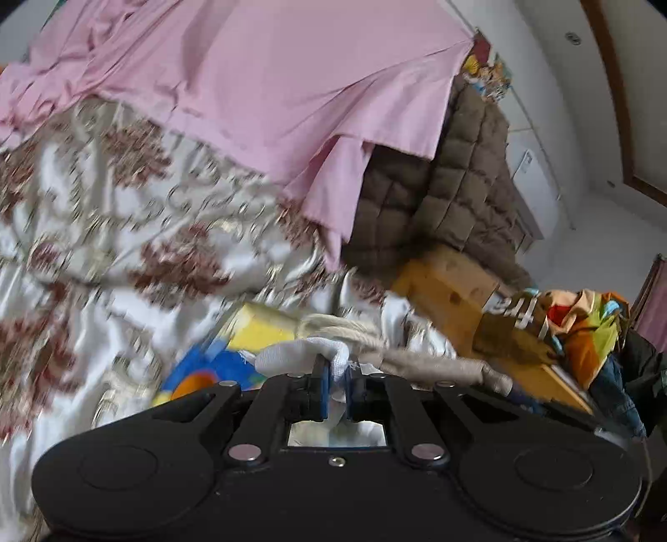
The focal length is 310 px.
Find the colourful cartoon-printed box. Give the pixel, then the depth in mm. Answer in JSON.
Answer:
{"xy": [259, 325], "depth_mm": 427}

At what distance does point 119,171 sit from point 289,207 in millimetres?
343

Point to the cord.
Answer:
[346, 329]

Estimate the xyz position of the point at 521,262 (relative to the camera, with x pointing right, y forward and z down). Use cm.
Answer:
(138.5, 205.0, -18.8)

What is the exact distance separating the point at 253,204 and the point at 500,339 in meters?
0.516

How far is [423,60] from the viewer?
827mm

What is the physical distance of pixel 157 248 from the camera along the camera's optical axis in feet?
1.205

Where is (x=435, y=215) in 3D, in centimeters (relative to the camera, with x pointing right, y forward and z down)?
(21.7, 65.4, -16.0)

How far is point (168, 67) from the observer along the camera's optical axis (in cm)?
59.3

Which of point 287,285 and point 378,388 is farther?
point 287,285

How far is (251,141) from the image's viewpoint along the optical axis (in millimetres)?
772

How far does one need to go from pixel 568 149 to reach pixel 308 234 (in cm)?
230.0

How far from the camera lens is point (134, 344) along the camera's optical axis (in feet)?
0.926

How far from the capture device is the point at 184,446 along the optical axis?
5.7cm

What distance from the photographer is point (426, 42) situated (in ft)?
2.865

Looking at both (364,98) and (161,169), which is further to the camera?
(364,98)

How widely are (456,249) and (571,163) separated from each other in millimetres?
2159

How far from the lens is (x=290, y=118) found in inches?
33.01

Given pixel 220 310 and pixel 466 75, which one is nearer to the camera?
pixel 220 310
